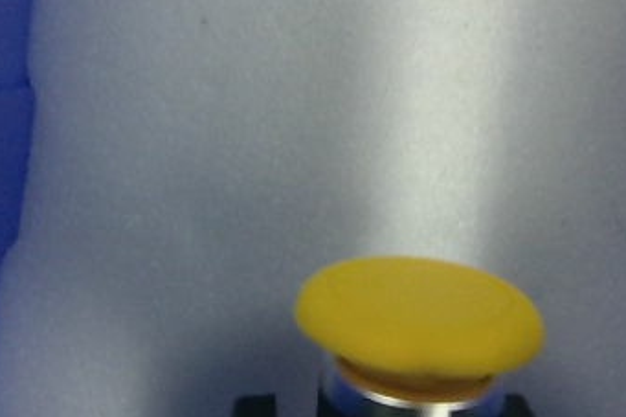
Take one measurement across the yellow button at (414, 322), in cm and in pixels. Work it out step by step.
Actual size ≈ 4.3 cm
Edge pixels: (299, 303), (541, 343)
Apparent size = √((541 − 299)² + (343 − 303)²) = 245 px
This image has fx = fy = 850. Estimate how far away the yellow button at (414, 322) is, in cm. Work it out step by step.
Depth = focal length × actual size ÷ apparent size = 850 × 4.3 ÷ 245 = 14.9 cm
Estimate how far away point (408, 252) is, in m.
0.173
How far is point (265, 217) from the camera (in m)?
0.173
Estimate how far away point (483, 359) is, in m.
0.137
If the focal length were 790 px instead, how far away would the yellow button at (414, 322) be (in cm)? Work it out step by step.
Depth = focal length × actual size ÷ apparent size = 790 × 4.3 ÷ 245 = 13.9 cm
